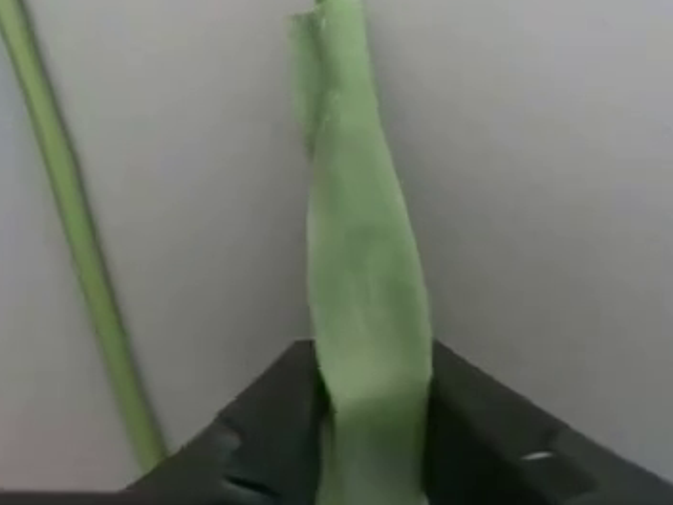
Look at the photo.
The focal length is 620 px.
the point at x=262, y=477/the point at x=557, y=266 farther from lens:
The point at x=557, y=266
the point at x=553, y=467 depth:
6.4 centimeters
measured depth of the point at x=23, y=276:
11.2 centimeters
point-to-point distance the point at x=23, y=276–the point at x=553, y=467:
9.5 centimeters
the point at x=16, y=134 observed depth:
10.6 centimeters
